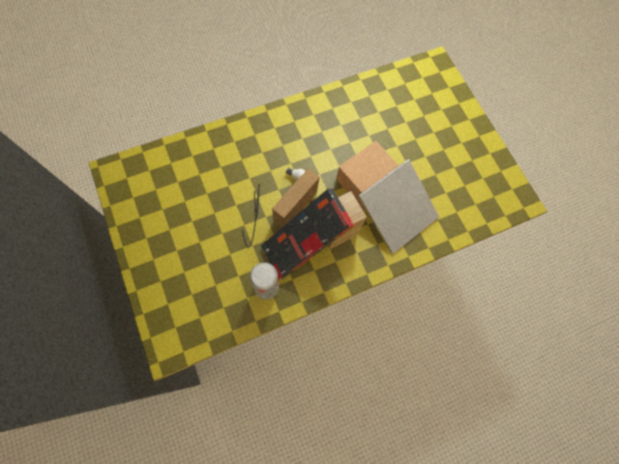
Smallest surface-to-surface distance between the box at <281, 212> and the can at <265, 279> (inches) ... 4.5
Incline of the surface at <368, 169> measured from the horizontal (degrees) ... 0
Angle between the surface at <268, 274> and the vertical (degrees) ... 89
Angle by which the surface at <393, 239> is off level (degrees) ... 29
